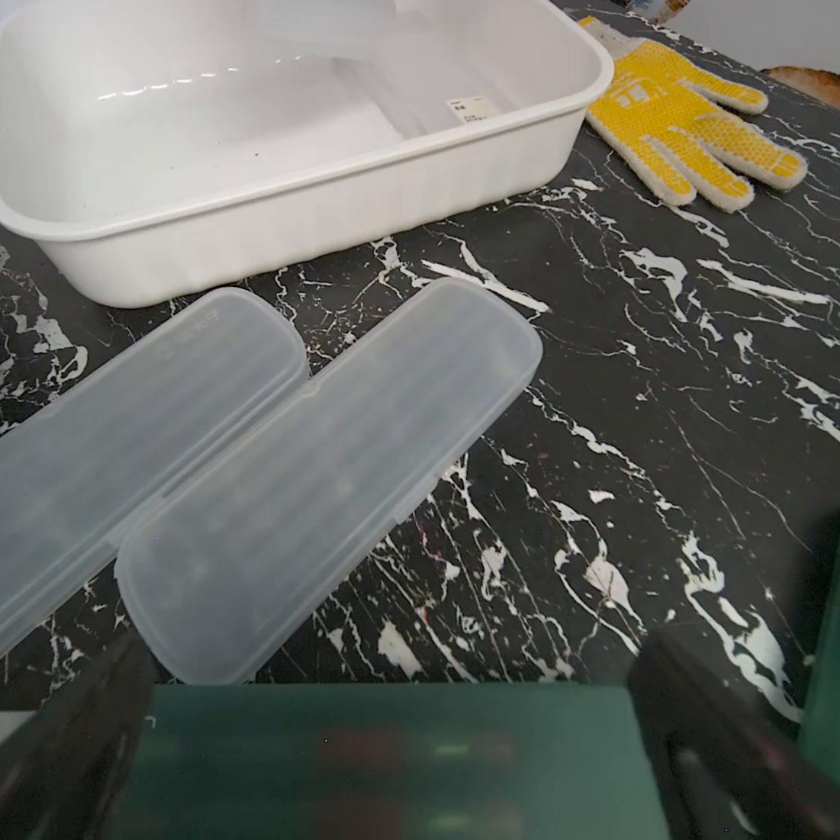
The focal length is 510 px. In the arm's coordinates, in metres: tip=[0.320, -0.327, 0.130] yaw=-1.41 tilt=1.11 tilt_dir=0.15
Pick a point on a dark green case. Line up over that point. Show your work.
Dark green case: pixel (394, 765)
Going straight down, the gripper lands at: (391, 714)
Gap right in the image ~ 0.001 m
Gap up in the image ~ -0.013 m
Image right, in the arm's axes = (cos(yaw), sin(yaw)) = (cos(-1.41), sin(-1.41)) = (0.160, -0.987)
Image up, in the arm's axes = (-sin(yaw), cos(yaw)) = (0.987, 0.160)
Move = gap right * image right + gap up * image up = 0.001 * (0.160, -0.987) + (-0.013) * (0.987, 0.160) = (-0.013, -0.003) m
Target = tip + move = (0.320, -0.327) + (-0.013, -0.003) = (0.307, -0.330) m
Distance to move = sqrt((-0.013)**2 + (-0.003)**2) = 0.013 m
Lined up before the move (within 0.02 m)? 0.013 < 0.02, so yes
